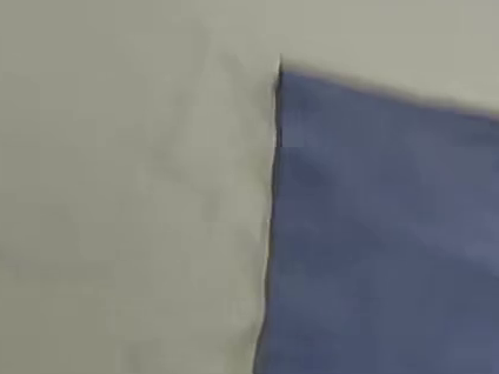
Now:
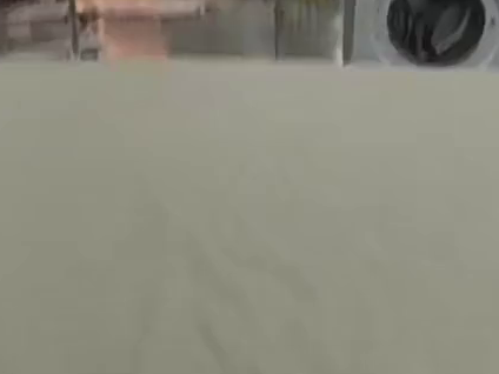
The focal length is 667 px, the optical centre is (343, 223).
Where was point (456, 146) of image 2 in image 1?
[489, 37]
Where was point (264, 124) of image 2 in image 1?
out of view
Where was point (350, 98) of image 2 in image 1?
out of view
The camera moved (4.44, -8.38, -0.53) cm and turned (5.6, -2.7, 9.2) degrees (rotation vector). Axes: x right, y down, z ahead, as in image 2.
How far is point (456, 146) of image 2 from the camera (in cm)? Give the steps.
In image 1: (489, 37)
Lens distortion: too large to triangulate
Depth ≈ 78.1 cm
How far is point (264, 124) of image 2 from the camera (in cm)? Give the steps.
In image 1: out of view, so can't triangulate
Depth ≈ 81.9 cm
